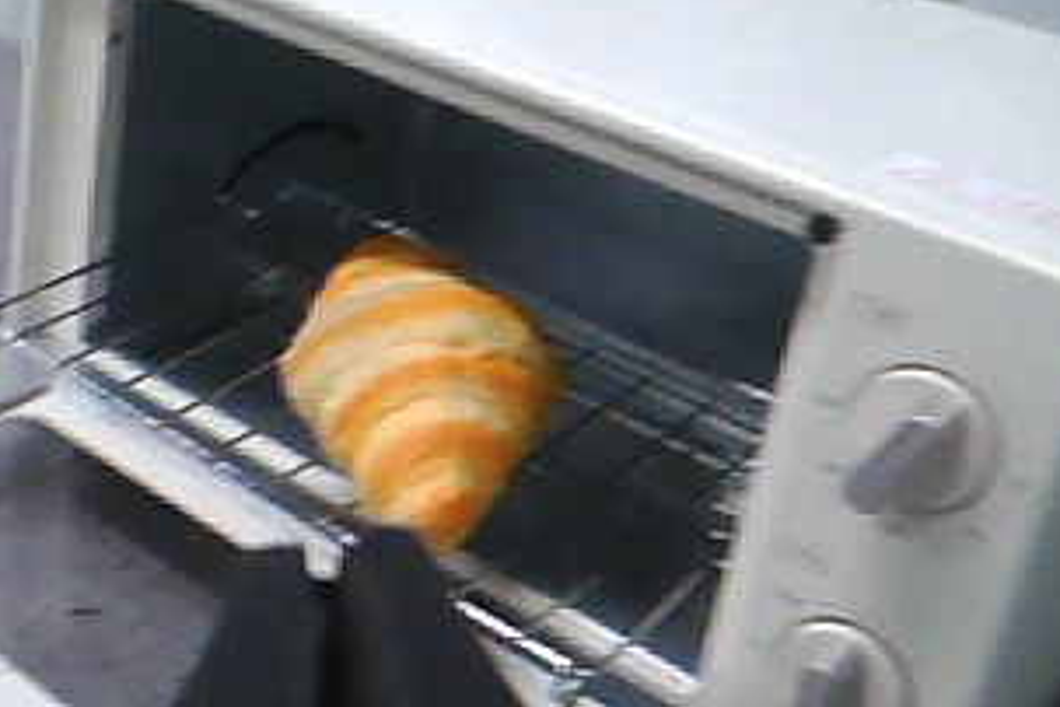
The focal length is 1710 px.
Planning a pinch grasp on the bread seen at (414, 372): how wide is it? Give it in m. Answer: 0.083 m
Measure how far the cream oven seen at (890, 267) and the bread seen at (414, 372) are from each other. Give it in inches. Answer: 5.8 in
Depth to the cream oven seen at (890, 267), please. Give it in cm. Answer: 42.1 cm
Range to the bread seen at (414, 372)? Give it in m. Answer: 0.510 m
